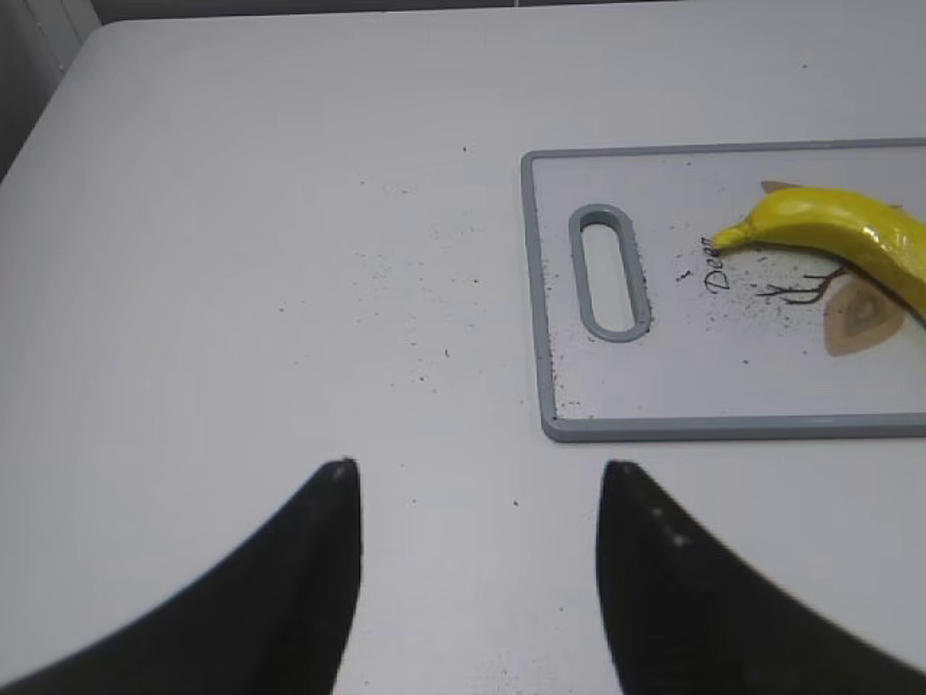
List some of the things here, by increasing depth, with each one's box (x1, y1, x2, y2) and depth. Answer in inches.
- gray cutting board: [522, 140, 926, 442]; 15.4 in
- yellow banana: [713, 187, 926, 320]; 16.0 in

